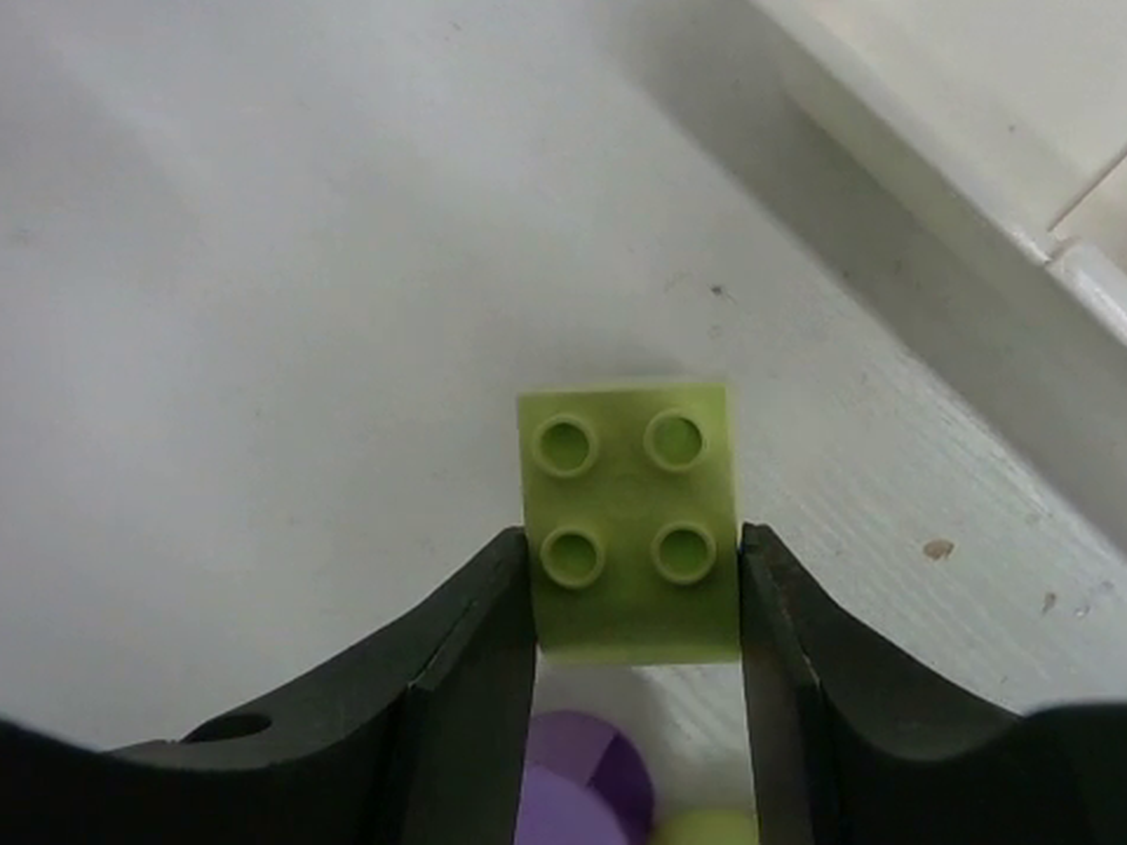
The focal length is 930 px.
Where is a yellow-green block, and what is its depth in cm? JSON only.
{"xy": [630, 496], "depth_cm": 13.5}
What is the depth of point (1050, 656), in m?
0.189
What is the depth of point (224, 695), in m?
0.213
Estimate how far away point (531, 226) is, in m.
0.199
